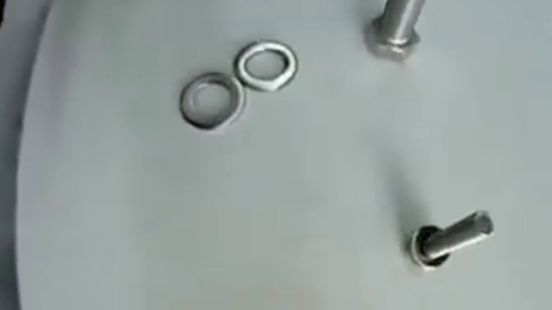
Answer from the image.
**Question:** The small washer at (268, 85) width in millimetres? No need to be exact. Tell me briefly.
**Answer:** The estimated width of the small washer at (268, 85) is 35 mm.

